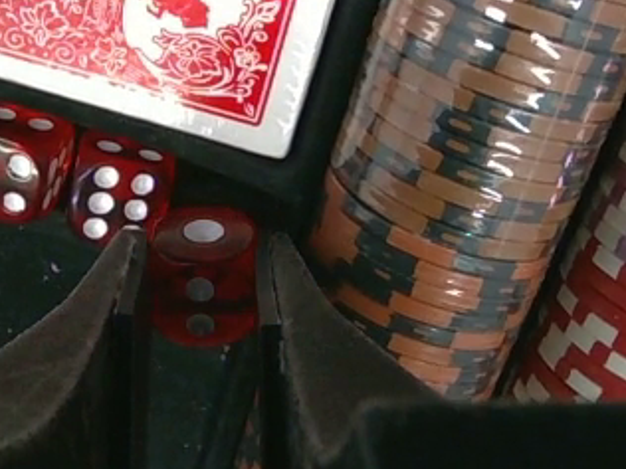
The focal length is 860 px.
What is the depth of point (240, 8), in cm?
14.1
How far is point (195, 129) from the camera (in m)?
0.149
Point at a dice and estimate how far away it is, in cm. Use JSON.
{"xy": [123, 175], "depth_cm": 15.3}
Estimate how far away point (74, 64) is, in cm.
14.7
